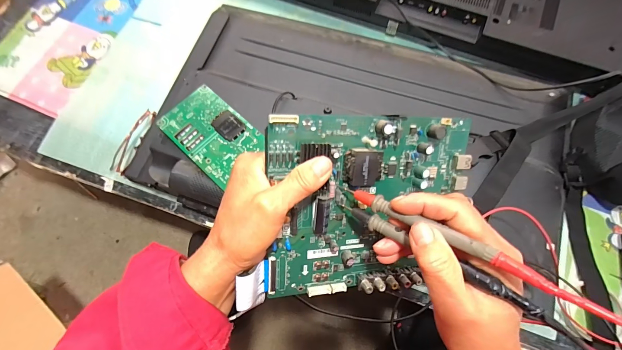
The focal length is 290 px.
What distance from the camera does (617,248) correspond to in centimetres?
45.4

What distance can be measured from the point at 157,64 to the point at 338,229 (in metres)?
0.56

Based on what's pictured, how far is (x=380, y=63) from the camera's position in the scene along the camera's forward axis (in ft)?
1.75

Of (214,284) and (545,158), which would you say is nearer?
(214,284)

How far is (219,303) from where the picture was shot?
243mm

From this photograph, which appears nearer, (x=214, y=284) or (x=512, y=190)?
(x=214, y=284)

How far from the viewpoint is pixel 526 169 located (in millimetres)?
432

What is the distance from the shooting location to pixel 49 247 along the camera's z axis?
2.595ft

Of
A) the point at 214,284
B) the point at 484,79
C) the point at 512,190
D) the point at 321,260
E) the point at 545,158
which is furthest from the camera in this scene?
the point at 484,79

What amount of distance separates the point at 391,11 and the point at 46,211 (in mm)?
1044

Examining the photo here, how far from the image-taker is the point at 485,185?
42.6cm

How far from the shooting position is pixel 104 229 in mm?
800

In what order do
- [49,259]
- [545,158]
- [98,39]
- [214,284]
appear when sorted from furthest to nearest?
[49,259], [98,39], [545,158], [214,284]

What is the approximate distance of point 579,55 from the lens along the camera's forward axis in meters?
0.48

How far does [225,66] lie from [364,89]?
261 mm

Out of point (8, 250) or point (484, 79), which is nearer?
point (484, 79)

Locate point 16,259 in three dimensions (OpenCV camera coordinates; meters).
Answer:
(-0.797, 0.227, 0.779)

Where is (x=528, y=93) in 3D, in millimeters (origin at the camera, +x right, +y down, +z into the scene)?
(376, -140, 498)

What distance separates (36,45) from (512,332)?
3.094ft

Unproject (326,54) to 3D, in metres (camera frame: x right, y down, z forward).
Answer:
(0.029, -0.225, 0.539)

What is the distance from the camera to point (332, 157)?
9.35 inches

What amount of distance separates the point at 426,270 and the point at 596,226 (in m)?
0.48

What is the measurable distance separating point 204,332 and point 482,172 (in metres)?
0.42
